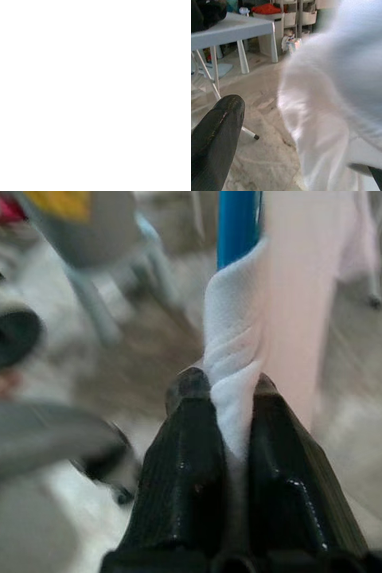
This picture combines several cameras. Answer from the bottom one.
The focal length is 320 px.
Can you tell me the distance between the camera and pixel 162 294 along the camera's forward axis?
110.3 centimetres

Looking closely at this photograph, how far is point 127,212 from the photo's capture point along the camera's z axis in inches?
34.15

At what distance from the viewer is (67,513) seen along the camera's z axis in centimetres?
90.4

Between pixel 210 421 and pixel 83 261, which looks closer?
pixel 210 421

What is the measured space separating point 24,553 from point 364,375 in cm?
105.3

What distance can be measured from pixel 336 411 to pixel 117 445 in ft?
2.055

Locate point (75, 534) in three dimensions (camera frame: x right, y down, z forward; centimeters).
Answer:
(-30.5, 40.4, 87.6)

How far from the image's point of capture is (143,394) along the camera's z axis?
100.6 cm

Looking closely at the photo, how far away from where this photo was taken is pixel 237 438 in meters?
0.063

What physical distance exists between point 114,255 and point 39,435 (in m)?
0.629

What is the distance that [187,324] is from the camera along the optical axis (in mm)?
1113

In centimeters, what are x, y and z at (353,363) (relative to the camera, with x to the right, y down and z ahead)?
(48.2, -5.6, 95.1)

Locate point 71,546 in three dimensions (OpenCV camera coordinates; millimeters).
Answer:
(-313, 432, 864)

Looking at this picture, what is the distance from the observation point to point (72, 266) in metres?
0.899

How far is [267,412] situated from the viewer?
65mm

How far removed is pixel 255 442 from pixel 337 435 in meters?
0.904

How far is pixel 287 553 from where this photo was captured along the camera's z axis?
62mm

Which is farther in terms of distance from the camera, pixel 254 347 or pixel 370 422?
pixel 370 422

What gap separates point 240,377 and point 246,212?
0.037m

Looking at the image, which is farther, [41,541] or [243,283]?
[41,541]

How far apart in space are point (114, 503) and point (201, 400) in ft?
3.002
